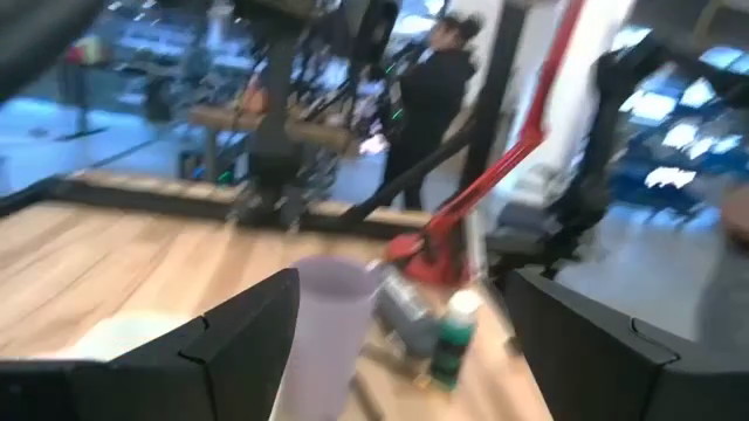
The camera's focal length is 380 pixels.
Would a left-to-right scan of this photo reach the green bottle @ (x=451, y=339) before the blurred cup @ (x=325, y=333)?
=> no
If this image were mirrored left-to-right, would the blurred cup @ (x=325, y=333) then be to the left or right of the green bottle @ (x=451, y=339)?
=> right
